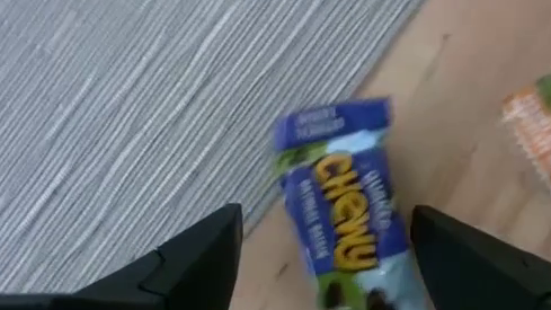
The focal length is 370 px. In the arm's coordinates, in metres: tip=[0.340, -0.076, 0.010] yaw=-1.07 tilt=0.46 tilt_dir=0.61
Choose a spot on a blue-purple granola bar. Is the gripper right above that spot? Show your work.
Blue-purple granola bar: pixel (338, 220)
Spot straight below the gripper: (334, 224)
Error right in the picture ≈ 0.001 m
Error up in the picture ≈ 0.002 m
Picture right, in the arm's axes = (cos(yaw), sin(yaw)) = (cos(-1.07), sin(-1.07)) = (0.480, -0.877)
Picture up, in the arm's axes = (-sin(yaw), cos(yaw)) = (0.877, 0.480)
Move = error right * picture right + error up * picture up = 0.001 * (0.480, -0.877) + 0.002 * (0.877, 0.480) = (0.002, 0.000) m
Goal = tip + move = (0.340, -0.076) + (0.002, 0.000) = (0.342, -0.076) m
Distance to move = sqrt(0.002^2 + 0.000^2) = 0.002 m
Lined up (within 0.02 m)? 0.002 < 0.02, so yes
